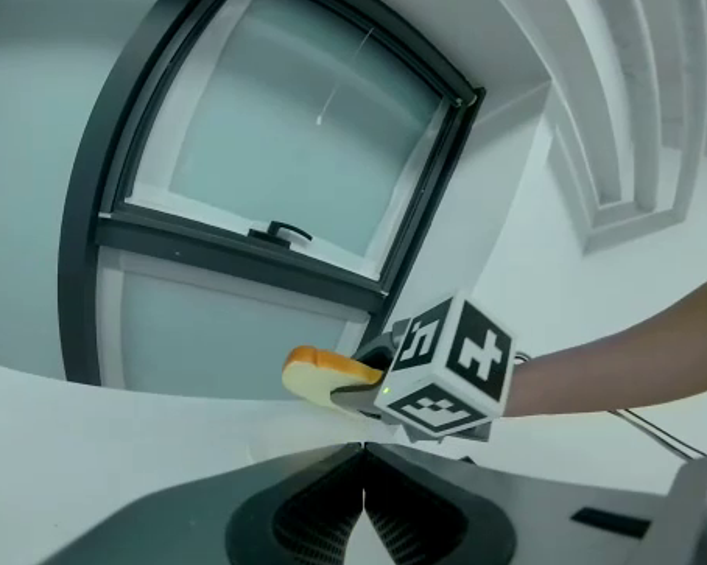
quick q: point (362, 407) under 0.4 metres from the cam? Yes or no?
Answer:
yes
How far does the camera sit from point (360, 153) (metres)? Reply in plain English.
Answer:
The distance from the camera to point (360, 153) is 0.691 metres.
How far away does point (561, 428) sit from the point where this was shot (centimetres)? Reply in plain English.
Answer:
Along the camera's viewing axis, point (561, 428) is 78.2 centimetres out.
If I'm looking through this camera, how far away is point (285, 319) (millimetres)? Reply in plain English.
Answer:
From the lens, point (285, 319) is about 745 millimetres away.
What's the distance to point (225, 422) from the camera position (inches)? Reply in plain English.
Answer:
In camera coordinates, point (225, 422) has a depth of 9.7 inches.
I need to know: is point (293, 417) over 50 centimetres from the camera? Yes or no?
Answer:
no
